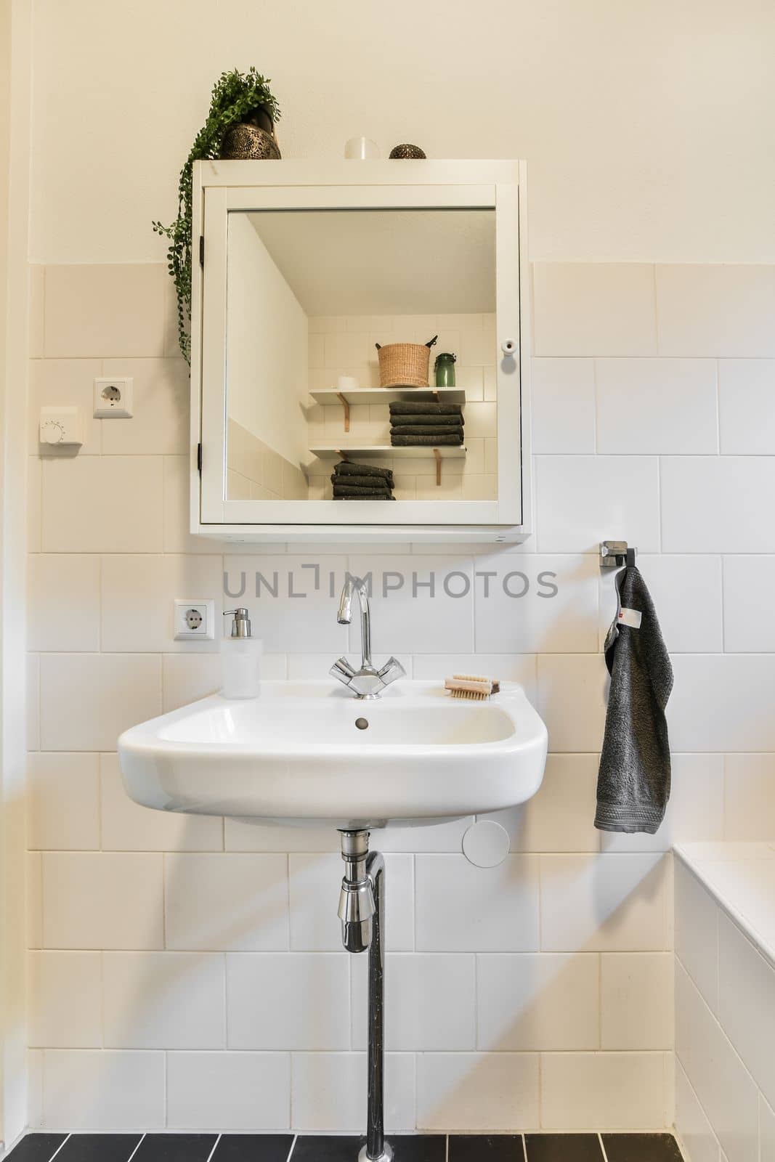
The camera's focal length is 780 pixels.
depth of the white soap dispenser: 145 cm.
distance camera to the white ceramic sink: 106 cm.
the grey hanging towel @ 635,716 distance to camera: 148 cm.
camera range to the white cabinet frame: 142 cm.
